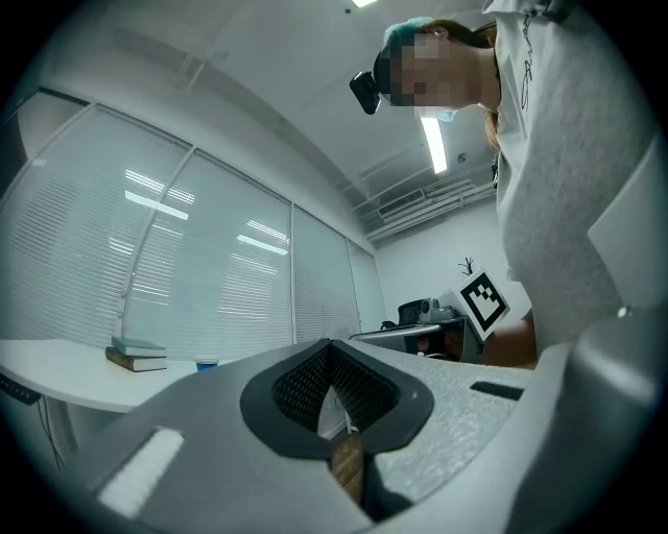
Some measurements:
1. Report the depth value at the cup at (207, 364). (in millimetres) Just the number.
323
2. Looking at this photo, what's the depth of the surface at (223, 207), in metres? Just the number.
1.020
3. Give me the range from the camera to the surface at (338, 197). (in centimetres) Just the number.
286.4
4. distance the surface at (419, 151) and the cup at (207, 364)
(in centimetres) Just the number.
335.8
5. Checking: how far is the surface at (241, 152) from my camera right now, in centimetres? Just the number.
127.5
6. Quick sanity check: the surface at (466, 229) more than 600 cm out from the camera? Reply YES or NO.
NO
